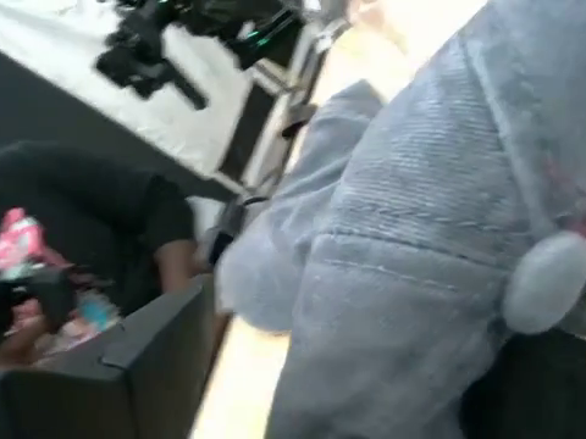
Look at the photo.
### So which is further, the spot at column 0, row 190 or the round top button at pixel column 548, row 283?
the spot at column 0, row 190

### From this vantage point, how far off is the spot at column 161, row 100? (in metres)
1.902 metres

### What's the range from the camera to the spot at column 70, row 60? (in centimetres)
169.0 centimetres

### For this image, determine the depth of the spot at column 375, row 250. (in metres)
0.066 metres

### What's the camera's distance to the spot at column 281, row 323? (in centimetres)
32.2 centimetres

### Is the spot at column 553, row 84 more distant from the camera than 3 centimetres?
yep

